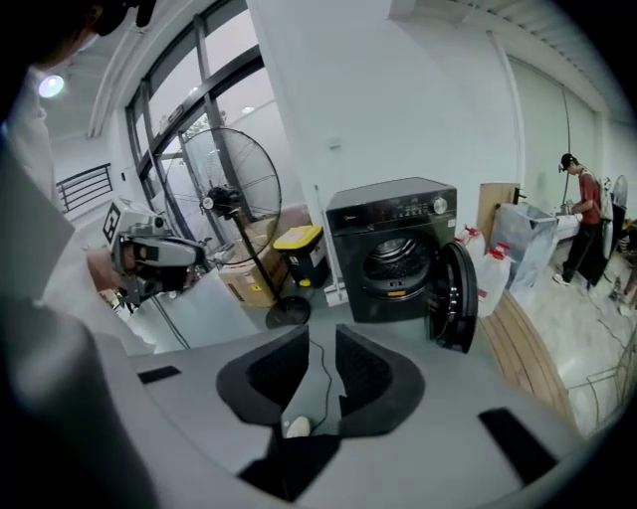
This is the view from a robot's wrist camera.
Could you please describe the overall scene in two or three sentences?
This is a wide-angle view of a bright indoor space with white walls and tall windows, with dark gripper jaws at the bottom of the frame. A dark front-loading appliance stands open against the wall, near a standing fan, cardboard boxes and some plastic jugs. A person in a red top and dark cap is standing on the right side.

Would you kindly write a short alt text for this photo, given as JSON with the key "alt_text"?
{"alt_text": "Fisheye view from a gripper of a white-walled room with an appliance, a fan and tall windows"}

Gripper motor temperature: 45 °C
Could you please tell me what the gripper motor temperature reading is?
45 °C

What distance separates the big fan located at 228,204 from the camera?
Approx. 768 millimetres

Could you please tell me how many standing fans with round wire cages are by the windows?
One fan

